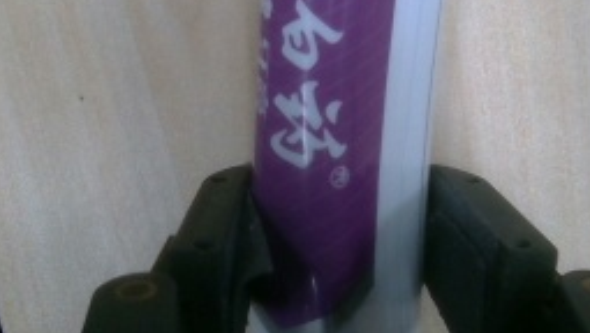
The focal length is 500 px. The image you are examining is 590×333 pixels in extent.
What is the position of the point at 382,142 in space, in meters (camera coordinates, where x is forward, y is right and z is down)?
(0.077, 0.013, -0.004)

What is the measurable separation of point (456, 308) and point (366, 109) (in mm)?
35

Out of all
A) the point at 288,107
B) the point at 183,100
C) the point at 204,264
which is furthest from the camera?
the point at 183,100

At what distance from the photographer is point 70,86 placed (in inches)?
4.34

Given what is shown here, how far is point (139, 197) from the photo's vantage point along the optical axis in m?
0.12

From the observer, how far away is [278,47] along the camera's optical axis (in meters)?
0.08

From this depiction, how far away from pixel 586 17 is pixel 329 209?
0.07 meters

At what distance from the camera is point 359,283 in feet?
0.26

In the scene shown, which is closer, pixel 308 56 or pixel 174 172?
pixel 308 56

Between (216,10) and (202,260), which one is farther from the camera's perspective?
(216,10)

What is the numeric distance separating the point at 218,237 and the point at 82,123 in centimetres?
6.1

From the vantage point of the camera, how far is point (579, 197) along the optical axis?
4.24 inches

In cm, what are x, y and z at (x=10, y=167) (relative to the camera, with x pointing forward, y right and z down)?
(11.6, -6.6, 0.0)

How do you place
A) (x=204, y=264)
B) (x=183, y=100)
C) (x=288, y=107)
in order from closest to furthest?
(x=204, y=264) < (x=288, y=107) < (x=183, y=100)

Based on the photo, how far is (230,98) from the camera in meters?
0.11

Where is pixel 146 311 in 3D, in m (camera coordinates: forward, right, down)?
(0.060, -0.018, 0.017)

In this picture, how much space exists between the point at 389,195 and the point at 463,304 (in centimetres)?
1.9

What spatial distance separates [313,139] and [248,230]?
0.059 feet

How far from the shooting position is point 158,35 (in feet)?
0.35

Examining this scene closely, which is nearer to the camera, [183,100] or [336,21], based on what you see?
[336,21]

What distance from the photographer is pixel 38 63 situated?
4.32 inches

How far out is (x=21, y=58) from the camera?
11.0 cm

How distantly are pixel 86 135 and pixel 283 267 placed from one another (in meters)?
0.06
